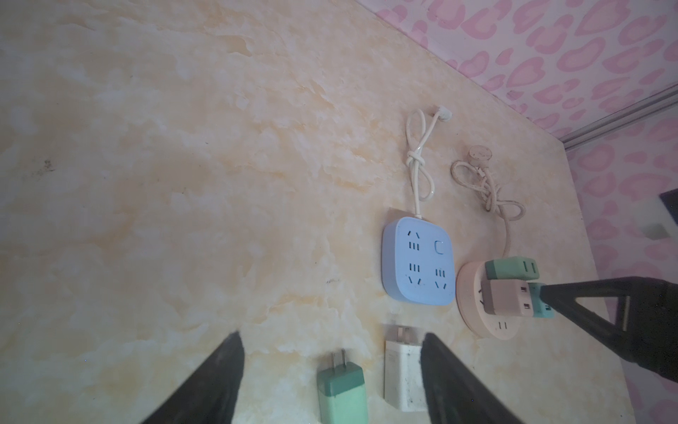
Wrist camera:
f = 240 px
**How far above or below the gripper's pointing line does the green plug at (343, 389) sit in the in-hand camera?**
Down: 15 centimeters.

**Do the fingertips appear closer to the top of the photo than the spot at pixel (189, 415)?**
Yes.

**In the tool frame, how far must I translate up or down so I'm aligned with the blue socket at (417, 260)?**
Down: 9 centimeters.

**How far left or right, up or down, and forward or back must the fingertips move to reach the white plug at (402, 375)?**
Right: 8 centimeters, down: 16 centimeters, forward: 9 centimeters.

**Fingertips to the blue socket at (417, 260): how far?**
23 centimeters.

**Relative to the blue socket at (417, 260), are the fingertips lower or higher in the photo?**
Lower.

